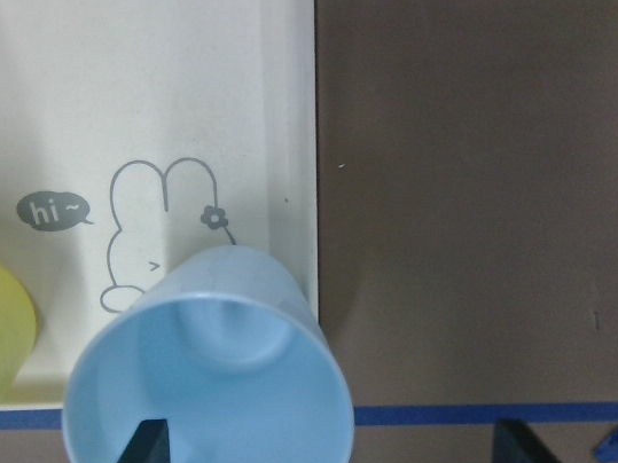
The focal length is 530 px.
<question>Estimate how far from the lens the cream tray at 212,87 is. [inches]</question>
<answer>7.8 in.</answer>
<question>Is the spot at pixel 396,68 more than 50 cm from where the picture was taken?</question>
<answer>No.</answer>
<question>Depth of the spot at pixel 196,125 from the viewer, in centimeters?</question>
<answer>20.2 cm.</answer>
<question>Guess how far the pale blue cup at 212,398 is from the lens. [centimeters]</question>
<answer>20.1 cm.</answer>
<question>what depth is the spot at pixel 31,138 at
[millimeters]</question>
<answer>200 mm.</answer>
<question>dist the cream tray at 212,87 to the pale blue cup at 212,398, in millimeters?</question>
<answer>118 mm.</answer>
